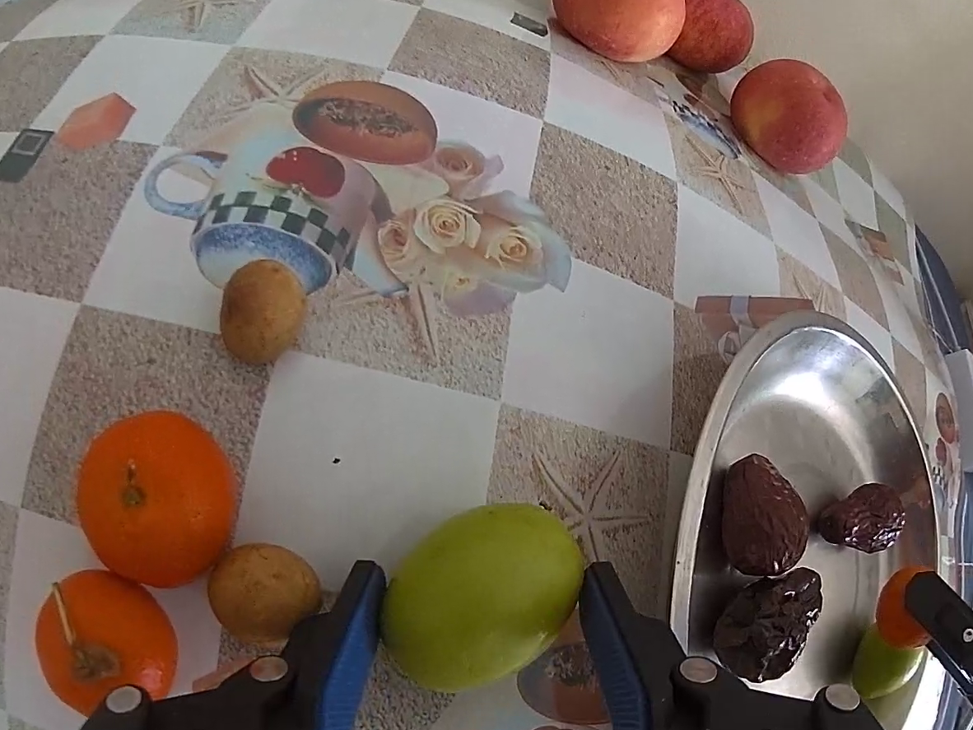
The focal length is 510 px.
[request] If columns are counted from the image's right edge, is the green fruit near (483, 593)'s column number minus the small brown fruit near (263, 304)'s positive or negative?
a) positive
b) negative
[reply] b
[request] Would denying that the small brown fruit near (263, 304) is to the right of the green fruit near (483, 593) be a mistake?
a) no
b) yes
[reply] a
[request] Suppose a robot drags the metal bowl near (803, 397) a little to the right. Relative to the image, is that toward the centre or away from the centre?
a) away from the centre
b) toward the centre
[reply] a
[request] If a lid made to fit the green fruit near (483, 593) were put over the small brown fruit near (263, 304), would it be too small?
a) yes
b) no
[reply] b
